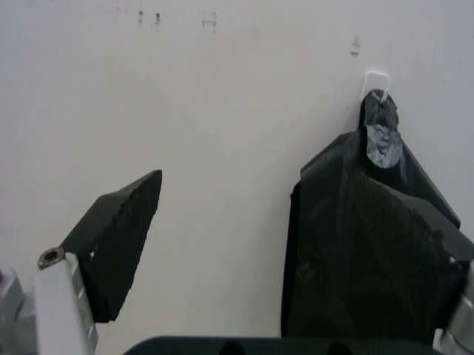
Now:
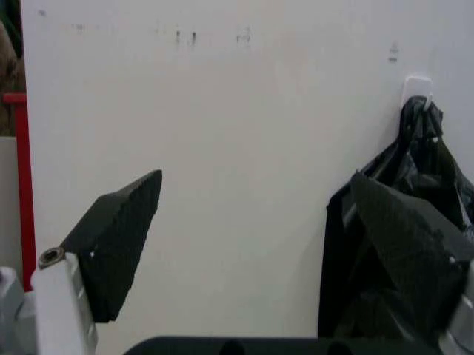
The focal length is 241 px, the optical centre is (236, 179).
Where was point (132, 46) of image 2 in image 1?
[92, 23]
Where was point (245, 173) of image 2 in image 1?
[211, 160]
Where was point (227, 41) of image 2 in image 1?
[192, 25]
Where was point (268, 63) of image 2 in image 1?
[234, 50]
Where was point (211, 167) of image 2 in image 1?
[176, 154]
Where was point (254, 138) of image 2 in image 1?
[220, 126]
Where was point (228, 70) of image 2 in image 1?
[194, 55]
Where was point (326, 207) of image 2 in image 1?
[290, 195]
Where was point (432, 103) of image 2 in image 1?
[389, 98]
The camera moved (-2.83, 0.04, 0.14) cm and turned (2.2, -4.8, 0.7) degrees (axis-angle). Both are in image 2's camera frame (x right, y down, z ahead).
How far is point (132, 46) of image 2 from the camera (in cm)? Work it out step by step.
Same point in image 1: (92, 23)
Lens distortion: small, but non-square pixels can throw off triangulation
Estimated depth ≈ 45.6 cm
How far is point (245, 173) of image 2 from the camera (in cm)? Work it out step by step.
Same point in image 1: (211, 160)
Lens distortion: small
Without the rotation = (211, 160) rotated by (-2.2, 4.8, -0.7) degrees = (231, 170)
Parallax in x = 231 − 245 = -14 px
Pixels from centre = 231 − 236 = -5 px
Depth = (focal length × move right − pixels from centre × move ahead) / parallax = (241 × (-2.83) − (-5) × 0.14) / (-14) = (-682.03 − (-0.7)) / (-14) = -681.33 / (-14) = 48.7 cm
